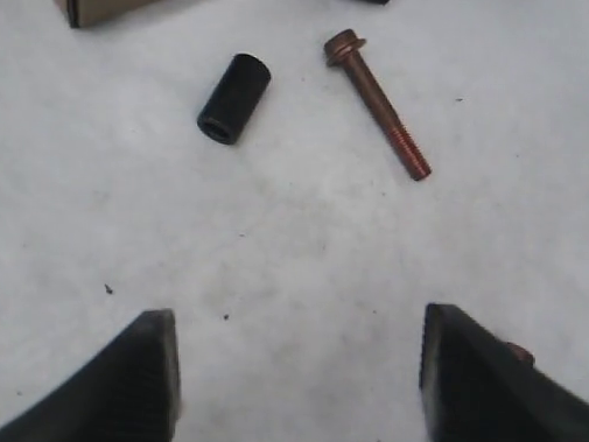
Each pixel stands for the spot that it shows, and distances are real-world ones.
* **dist the spot at [123, 380] to the spot at [177, 439]:** 12.6 centimeters.
* **viewer distance to the spot at [177, 439]:** 20.5 centimeters.
* **the spot at [360, 363] range from camera:** 23.2 centimeters.
* **closer to camera (the spot at [123, 380] vs the spot at [212, 369]):** The spot at [123, 380].
* **camera range to the spot at [229, 254]:** 22.1 centimeters.
* **the spot at [463, 286] camera distance:** 25.4 centimeters.
* **true distance the spot at [360, 363] to the spot at [212, 369]:** 5.9 centimeters.
* **the spot at [174, 128] camera depth:** 22.2 centimeters.
